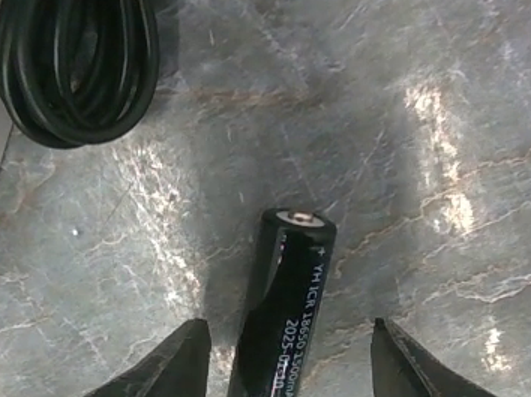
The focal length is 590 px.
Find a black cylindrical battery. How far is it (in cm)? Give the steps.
Pixel: (296, 241)
Opposite edges: (241, 331), (309, 345)
Apparent size = √((309 - 241)² + (345 - 331)²) = 69 px
Real size ≈ 1.7 cm
Depth = focal length · real size / apparent size = 590 · 1.7 / 69 = 14.5 cm
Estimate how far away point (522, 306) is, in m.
0.15
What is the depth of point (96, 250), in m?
0.15
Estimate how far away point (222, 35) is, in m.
0.14
